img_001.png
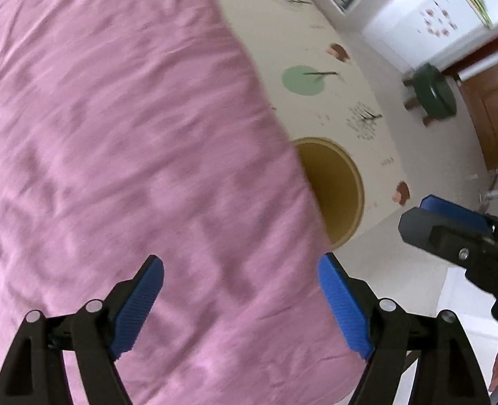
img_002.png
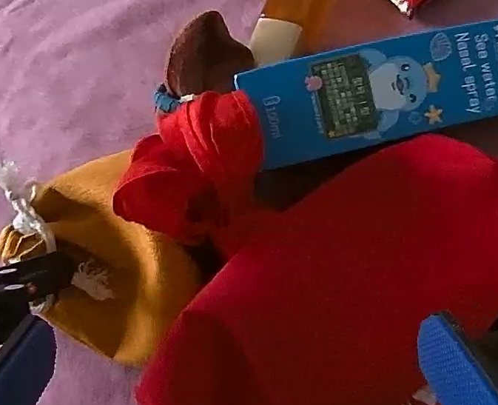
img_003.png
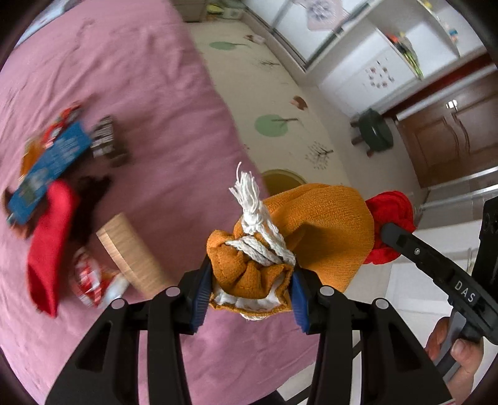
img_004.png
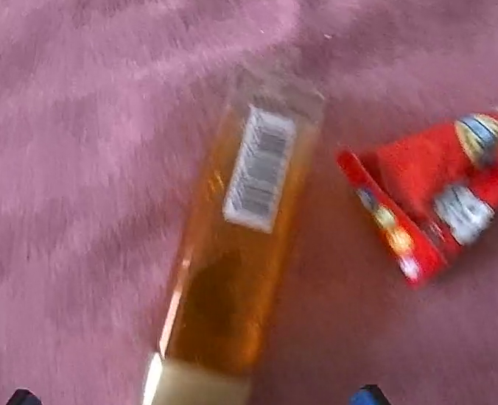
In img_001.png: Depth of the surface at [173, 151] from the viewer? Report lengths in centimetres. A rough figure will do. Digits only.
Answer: 23
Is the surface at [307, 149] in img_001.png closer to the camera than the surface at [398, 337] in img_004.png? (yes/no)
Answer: No
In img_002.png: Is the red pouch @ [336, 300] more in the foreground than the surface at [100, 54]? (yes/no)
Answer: Yes
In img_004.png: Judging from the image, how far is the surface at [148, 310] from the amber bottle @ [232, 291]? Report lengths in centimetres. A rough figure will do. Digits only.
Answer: 3
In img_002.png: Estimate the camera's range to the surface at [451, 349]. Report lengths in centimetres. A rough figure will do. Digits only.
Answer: 10
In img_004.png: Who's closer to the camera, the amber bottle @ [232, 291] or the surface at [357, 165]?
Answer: amber bottle @ [232, 291]
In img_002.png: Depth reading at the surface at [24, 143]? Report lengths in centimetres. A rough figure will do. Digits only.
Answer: 29
